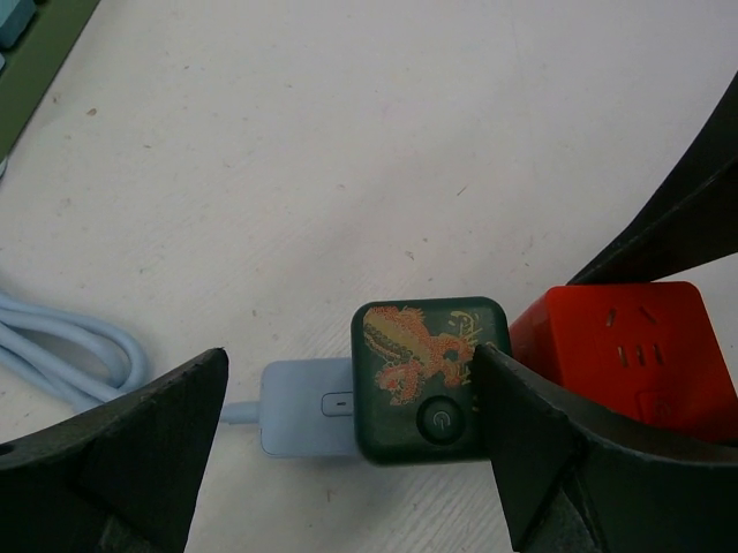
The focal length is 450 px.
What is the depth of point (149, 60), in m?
0.323
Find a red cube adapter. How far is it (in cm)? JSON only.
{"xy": [634, 348], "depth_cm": 15.6}
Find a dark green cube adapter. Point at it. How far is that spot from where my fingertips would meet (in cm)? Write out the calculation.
Where the fingertips would meet: at (351, 354), depth ≈ 14.8 cm
Dark green cube adapter: at (413, 346), depth ≈ 15.9 cm
Forward = object depth − fingertip depth = 15.9 − 14.8 = 1.1 cm
Right of the fingertips ≈ 2.1 cm
Down from the fingertips ≈ -0.1 cm
Distance = √(forward² + right² + down²) = √(1.1² + 2.1² + (-0.1)²) = 2.4 cm
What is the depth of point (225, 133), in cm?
30.6
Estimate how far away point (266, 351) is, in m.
0.252
